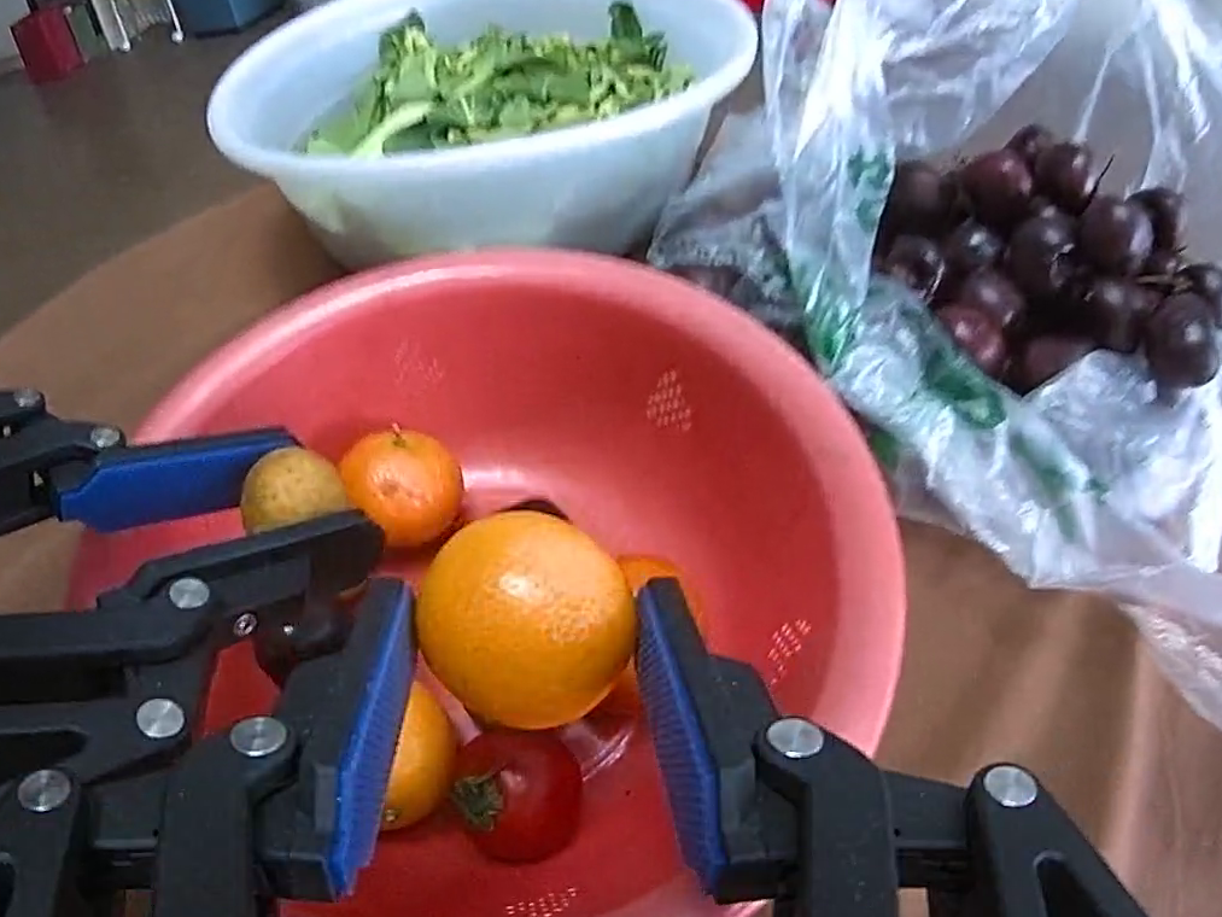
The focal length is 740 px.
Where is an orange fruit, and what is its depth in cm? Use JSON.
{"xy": [522, 617], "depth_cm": 10.9}
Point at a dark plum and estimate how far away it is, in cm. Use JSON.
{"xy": [1120, 235], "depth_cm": 18.2}
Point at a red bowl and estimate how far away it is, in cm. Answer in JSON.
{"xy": [583, 383], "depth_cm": 21.8}
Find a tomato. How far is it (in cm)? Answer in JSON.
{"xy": [516, 786], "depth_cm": 14.3}
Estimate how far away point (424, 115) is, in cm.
28.8
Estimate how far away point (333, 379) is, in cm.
21.7
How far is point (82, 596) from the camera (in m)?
0.15
